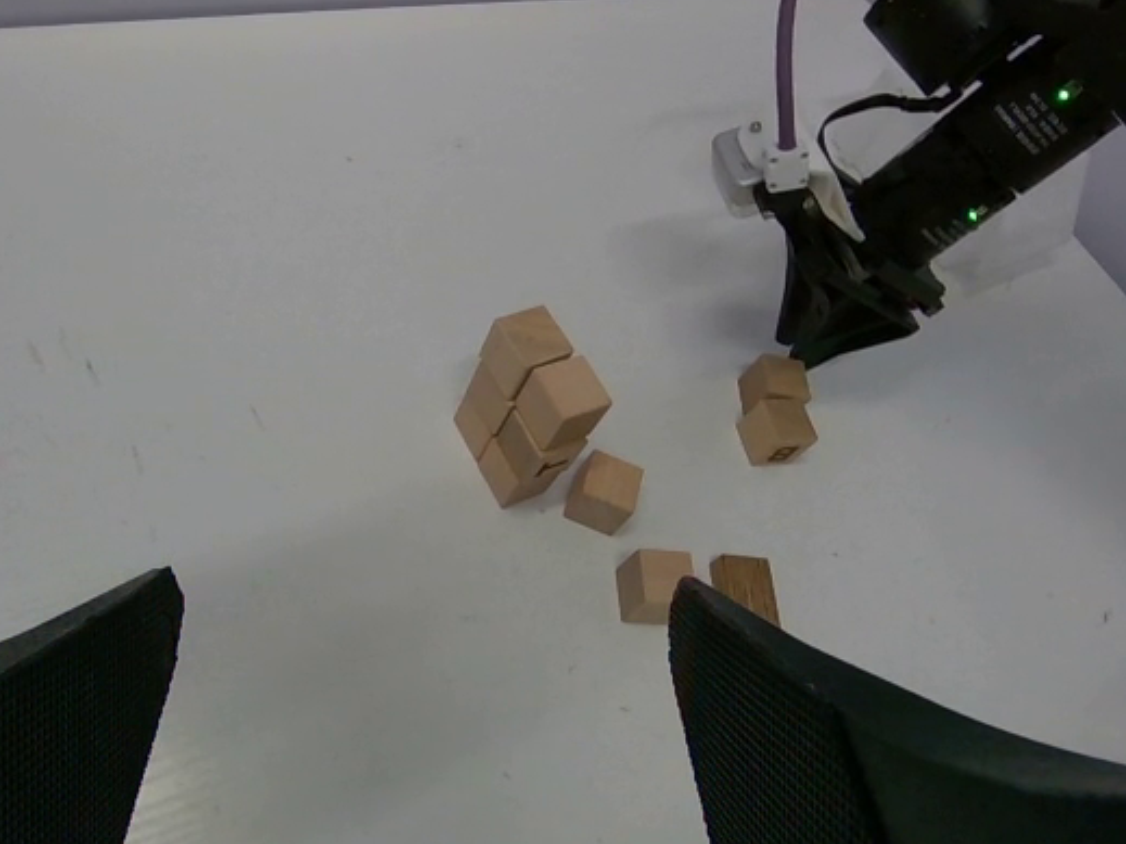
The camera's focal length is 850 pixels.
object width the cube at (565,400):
3.9 cm
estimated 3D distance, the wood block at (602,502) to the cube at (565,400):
7.5 cm
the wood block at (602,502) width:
3.4 cm
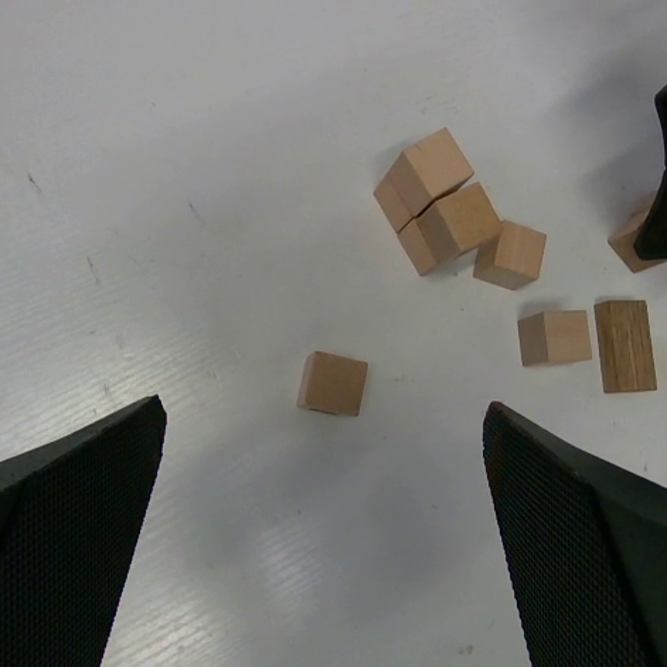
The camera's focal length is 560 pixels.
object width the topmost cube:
3.0 cm
